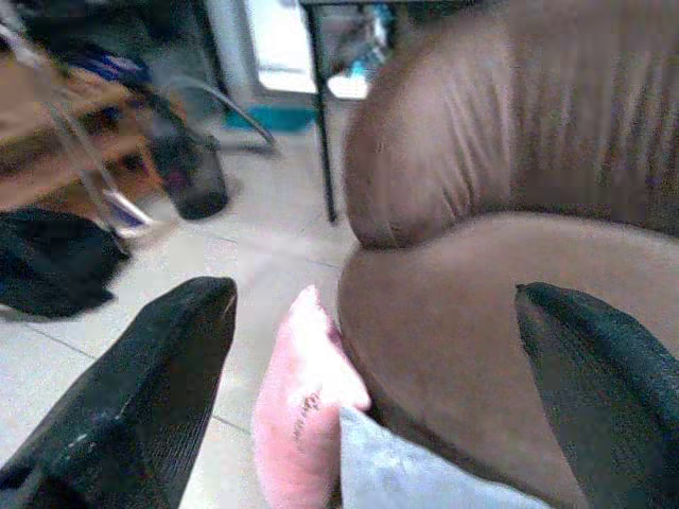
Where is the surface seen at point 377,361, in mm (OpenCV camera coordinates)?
(46, 148, 621)

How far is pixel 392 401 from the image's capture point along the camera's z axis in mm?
594

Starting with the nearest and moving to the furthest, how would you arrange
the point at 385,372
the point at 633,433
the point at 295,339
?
1. the point at 633,433
2. the point at 385,372
3. the point at 295,339

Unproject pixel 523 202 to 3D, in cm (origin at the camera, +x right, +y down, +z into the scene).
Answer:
(34.3, -11.0, 82.6)

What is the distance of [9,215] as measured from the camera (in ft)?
3.559

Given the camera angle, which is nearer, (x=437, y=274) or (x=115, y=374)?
(x=115, y=374)

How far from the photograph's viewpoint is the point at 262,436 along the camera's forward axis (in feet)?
2.507

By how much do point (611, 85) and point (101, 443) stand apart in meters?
0.863

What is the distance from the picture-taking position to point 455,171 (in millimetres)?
757

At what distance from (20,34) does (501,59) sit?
1.110 meters

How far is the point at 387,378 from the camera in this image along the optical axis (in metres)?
0.601

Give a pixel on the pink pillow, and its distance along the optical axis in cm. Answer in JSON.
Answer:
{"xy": [299, 401], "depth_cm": 65.8}

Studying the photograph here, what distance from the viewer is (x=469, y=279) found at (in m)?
0.673

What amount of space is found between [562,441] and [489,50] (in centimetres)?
78.7

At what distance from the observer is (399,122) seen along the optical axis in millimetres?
682

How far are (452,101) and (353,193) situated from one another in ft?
0.749

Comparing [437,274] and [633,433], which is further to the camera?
[437,274]

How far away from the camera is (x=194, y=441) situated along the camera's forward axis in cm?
8.0
